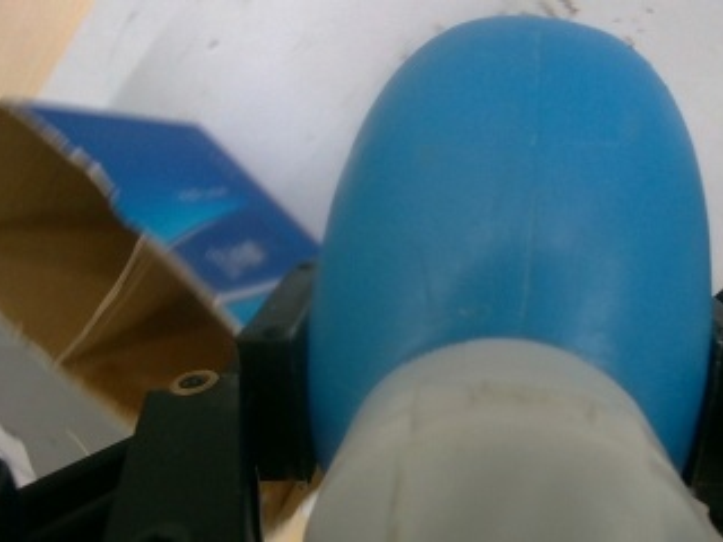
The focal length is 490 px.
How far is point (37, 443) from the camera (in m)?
1.163
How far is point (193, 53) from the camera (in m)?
0.379
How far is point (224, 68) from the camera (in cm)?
37.8
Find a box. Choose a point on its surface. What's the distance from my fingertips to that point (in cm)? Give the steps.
Where the fingertips would meet: pixel (474, 299), depth ≈ 11.2 cm
Box: pixel (100, 263), depth ≈ 33.3 cm
Forward = object depth - fingertip depth = 33.3 - 11.2 = 22.1 cm
Right of the fingertips ≈ -23.5 cm
Down from the fingertips ≈ -1.2 cm
Straight-line distance = √(forward² + right² + down²) = √(22.1² + (-23.5)² + (-1.2)²) = 32.3 cm
